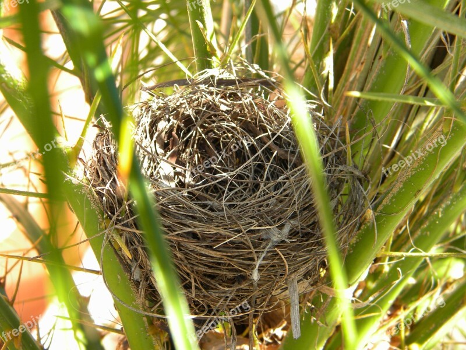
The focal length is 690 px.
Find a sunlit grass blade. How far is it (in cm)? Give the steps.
Location: (396, 98)
Opposite edges: (346, 93), (446, 105)
Size in pixels = √((446 - 346)² + (105 - 93)²) = 101 px
Physical size ≈ 4.2 cm
Distance = focal length × physical size / size in pixels = 690 × 4.2 / 101 = 28.7 cm
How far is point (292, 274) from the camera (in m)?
0.375
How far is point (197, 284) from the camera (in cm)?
37.1
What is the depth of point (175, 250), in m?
0.367
